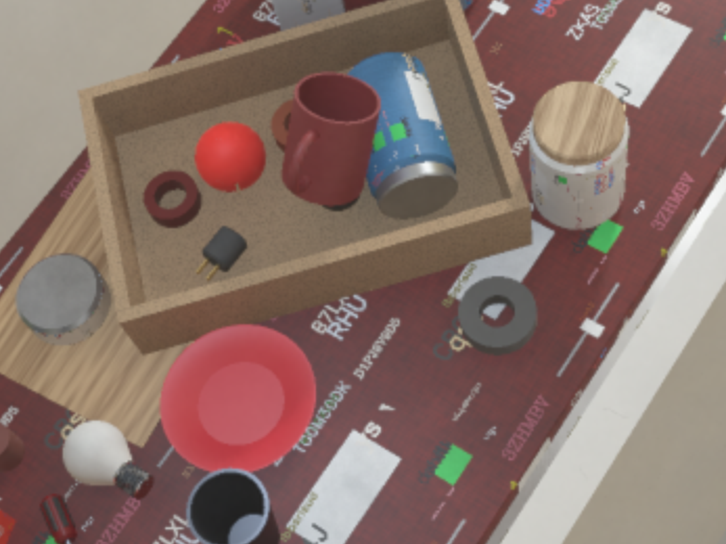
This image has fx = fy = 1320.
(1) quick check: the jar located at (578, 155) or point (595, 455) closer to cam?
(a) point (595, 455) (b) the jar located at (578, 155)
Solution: (a)
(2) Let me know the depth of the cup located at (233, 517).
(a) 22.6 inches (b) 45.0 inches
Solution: (b)
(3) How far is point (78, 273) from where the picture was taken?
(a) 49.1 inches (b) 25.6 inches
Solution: (a)
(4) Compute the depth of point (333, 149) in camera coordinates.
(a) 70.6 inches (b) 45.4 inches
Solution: (b)
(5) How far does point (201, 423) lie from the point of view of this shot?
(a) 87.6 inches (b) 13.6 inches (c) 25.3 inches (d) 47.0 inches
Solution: (d)
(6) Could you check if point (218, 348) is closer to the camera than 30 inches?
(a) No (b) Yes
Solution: (a)
